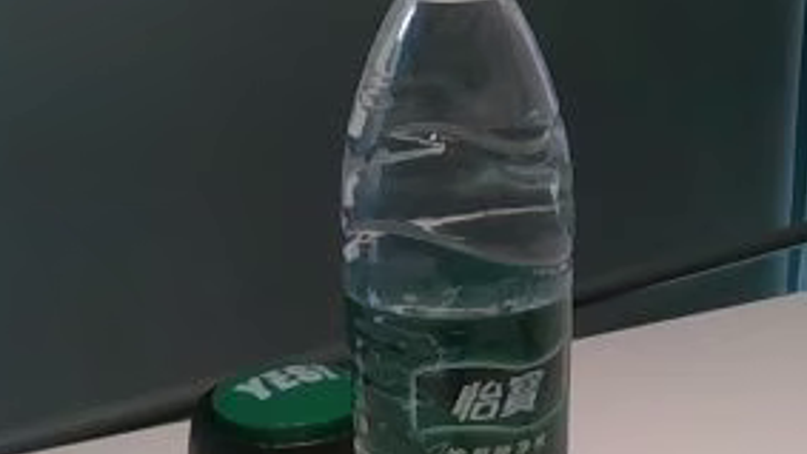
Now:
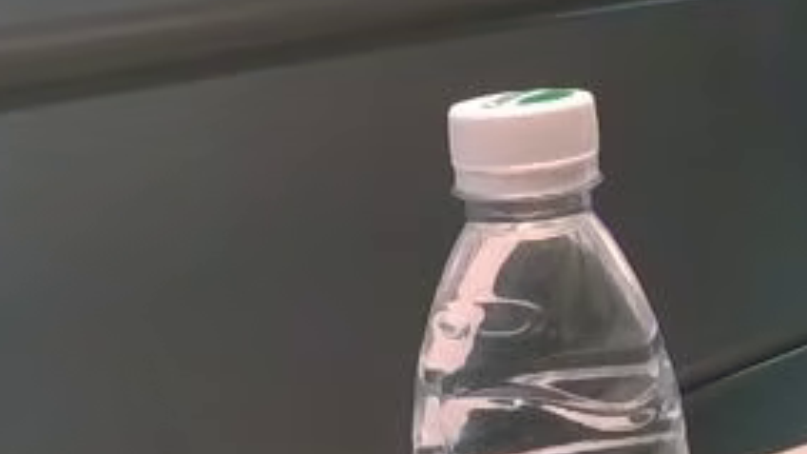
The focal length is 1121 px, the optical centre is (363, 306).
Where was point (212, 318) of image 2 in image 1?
[162, 191]
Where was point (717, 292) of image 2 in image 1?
[647, 216]
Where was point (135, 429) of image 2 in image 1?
[80, 293]
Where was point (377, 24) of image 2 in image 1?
out of view
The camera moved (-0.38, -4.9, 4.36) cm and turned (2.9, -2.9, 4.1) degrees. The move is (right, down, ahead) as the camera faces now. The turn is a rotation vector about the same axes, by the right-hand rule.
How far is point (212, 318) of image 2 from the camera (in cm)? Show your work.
In image 1: (162, 191)
Lens distortion: small
Corrected for the turn = (162, 191) rotated by (-2.9, 2.9, -4.1) degrees = (215, 261)
Shift in y = 261 - 318 = -57 px
Pixels from centre = 261 - 306 = -45 px
Depth = (focal length × move down - pixels from centre × move ahead) / shift = (1121 × (-4.9) - (-45) × 4.36) / (-57) = (-5492.9 - (-196.2)) / (-57) = -5296.7 / (-57) = 92.9 cm
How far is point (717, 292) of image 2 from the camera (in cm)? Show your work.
In image 1: (647, 216)
Lens distortion: small
Corrected for the turn = (647, 216) rotated by (-2.9, 2.9, -4.1) degrees = (702, 250)
Shift in y = 250 - 292 = -42 px
Pixels from centre = 250 - 306 = -56 px
Depth = (focal length × move down - pixels from centre × move ahead) / shift = (1121 × (-4.9) - (-56) × 4.36) / (-42) = (-5492.9 - (-244.16)) / (-42) = -5248.74 / (-42) = 125.0 cm
